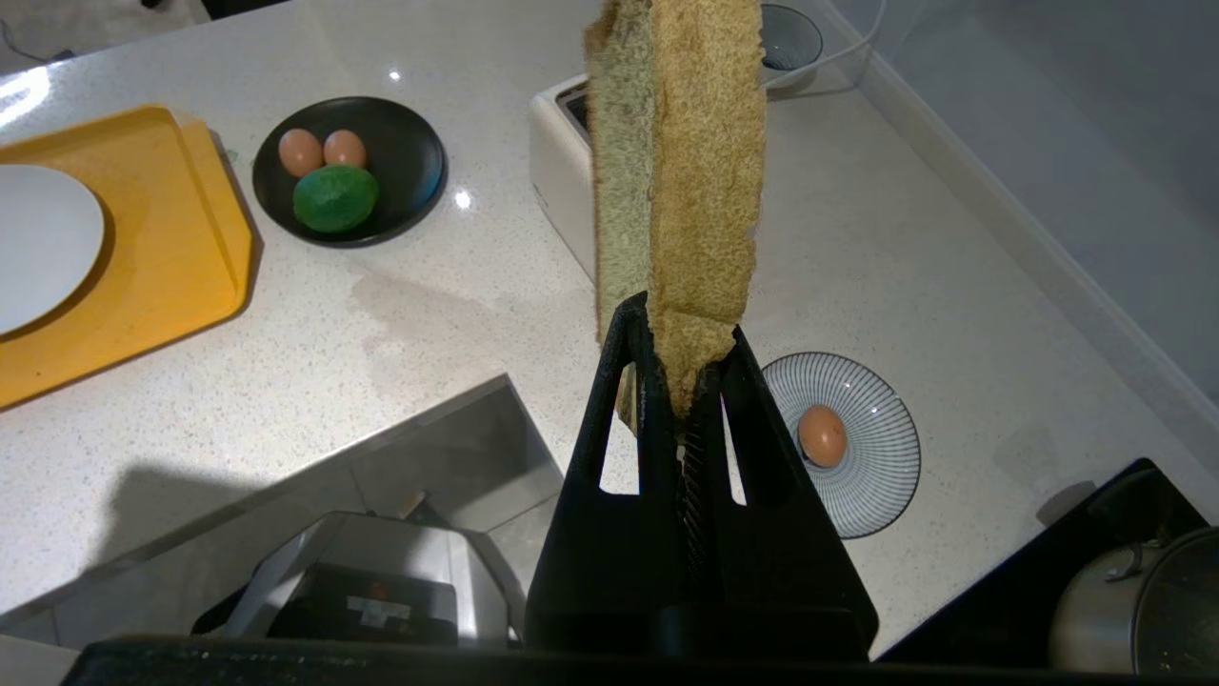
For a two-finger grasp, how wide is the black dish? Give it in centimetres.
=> 20.8 centimeters, roughly.
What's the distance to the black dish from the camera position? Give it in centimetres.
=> Close to 69.4 centimeters.
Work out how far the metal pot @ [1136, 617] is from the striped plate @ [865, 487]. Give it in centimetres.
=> 21.1 centimeters or so.
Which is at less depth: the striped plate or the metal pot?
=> The metal pot is closer.
